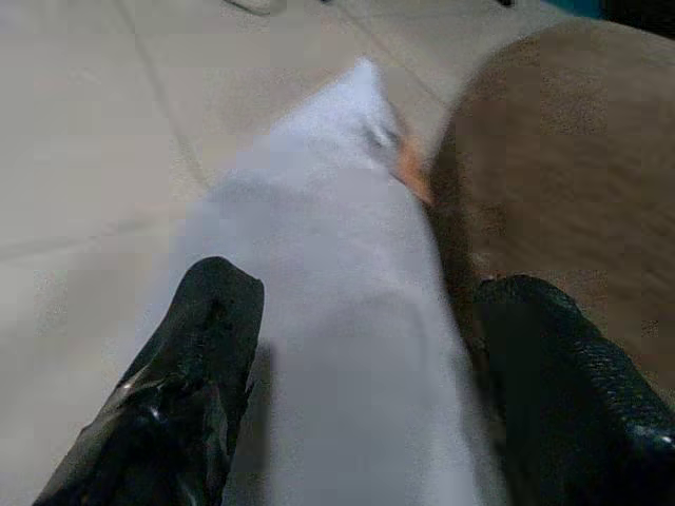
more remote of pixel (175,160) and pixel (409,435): pixel (175,160)
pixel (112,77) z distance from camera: 81.6 cm
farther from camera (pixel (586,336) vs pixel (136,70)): pixel (136,70)
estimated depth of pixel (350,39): 101.5 cm
